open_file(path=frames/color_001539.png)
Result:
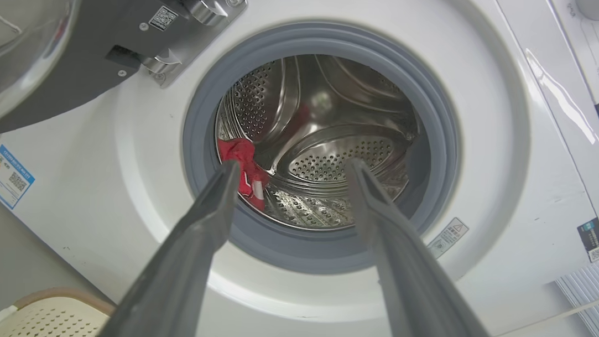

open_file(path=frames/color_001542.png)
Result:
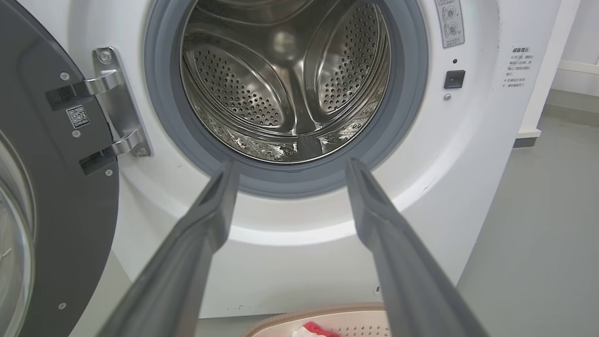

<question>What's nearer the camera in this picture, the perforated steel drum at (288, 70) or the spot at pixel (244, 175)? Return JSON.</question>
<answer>{"value": "spot at pixel (244, 175)"}</answer>
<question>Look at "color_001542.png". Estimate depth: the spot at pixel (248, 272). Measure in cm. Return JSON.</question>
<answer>{"value_cm": 48.3}</answer>
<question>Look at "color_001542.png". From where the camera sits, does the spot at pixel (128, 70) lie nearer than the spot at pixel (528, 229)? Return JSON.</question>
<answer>{"value": true}</answer>
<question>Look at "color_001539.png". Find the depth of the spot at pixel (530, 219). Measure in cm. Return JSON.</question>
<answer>{"value_cm": 31.6}</answer>
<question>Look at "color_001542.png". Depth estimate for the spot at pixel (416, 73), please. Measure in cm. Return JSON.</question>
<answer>{"value_cm": 32.3}</answer>
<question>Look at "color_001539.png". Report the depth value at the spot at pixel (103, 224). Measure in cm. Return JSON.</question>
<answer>{"value_cm": 40.7}</answer>
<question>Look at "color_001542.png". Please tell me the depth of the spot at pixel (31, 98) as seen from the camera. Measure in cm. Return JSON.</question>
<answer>{"value_cm": 23.0}</answer>
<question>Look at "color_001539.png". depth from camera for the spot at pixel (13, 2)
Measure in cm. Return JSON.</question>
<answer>{"value_cm": 16.0}</answer>
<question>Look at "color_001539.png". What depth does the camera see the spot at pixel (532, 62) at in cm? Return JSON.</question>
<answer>{"value_cm": 25.0}</answer>
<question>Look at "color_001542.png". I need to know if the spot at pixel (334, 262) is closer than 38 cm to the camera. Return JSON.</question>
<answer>{"value": false}</answer>
